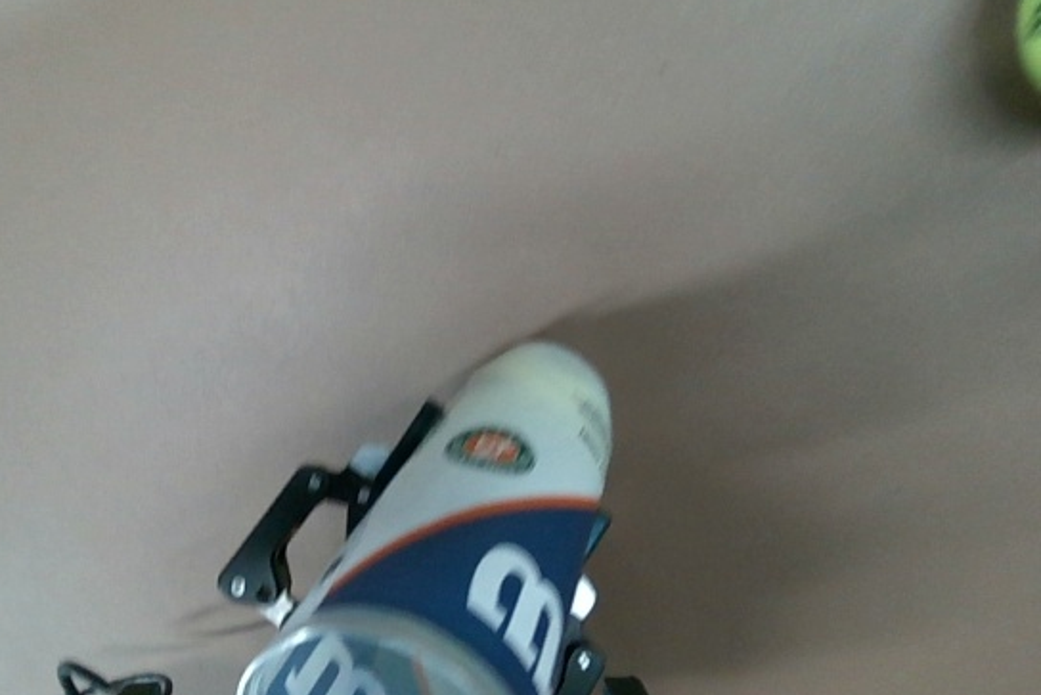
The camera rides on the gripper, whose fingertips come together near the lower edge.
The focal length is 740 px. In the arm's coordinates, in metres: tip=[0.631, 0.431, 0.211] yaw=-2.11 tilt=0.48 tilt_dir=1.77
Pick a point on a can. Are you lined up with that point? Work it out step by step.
Can: at (477, 554)
Where the gripper would land: (394, 675)
Error right in the picture ≈ 0.013 m
Error up in the picture ≈ 0.022 m
Picture right, in the arm's axes = (cos(yaw), sin(yaw)) = (cos(-2.11), sin(-2.11)) = (-0.513, -0.858)
Picture up, in the arm's axes = (-sin(yaw), cos(yaw)) = (0.858, -0.513)
Move = error right × picture right + error up × picture up = 0.013 × (-0.513, -0.858) + 0.022 × (0.858, -0.513) = (0.012, -0.022) m
New position = tip + move = (0.631, 0.431) + (0.012, -0.022) = (0.643, 0.409) m
Length of the move = √(0.012² + (-0.022)²) = 0.025 m
Lined up (within 0.02 m)? 0.025 ≥ 0.02, so no
